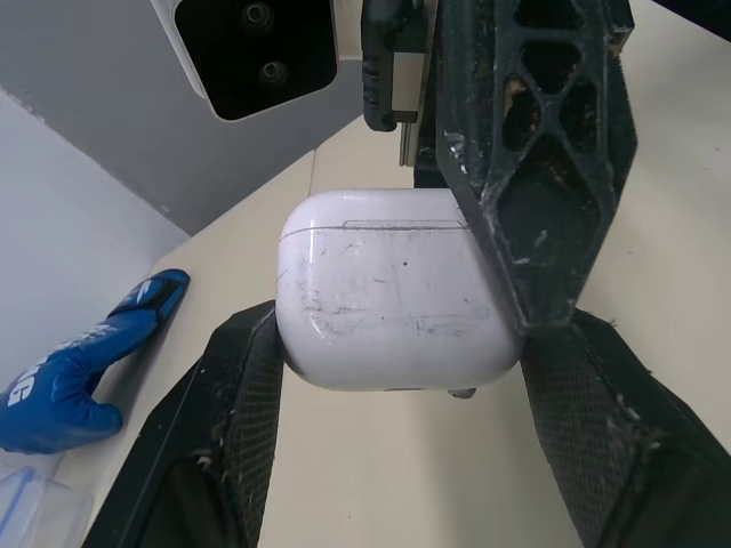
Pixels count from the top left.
**From the camera's viewpoint, is point (695,21) closer in than the case located at (388,301)?**
no

**Compare the depth of point (452,266) and point (523,248). Which is farther?**
point (452,266)

**What is the distance between the camera and point (432,469)? Give it in inches.**
9.3 in

**the depth at point (520,179)? Give it in inches.**
2.4 in

**Guess how far point (508,32) is from the lens. Give it in inches.**
2.5 in

**Depth to point (545,257), please. Give it in inches.**
2.4 in

**So how far is point (545,257) from the case located at (388,301)? Give it in inches.**
1.2 in

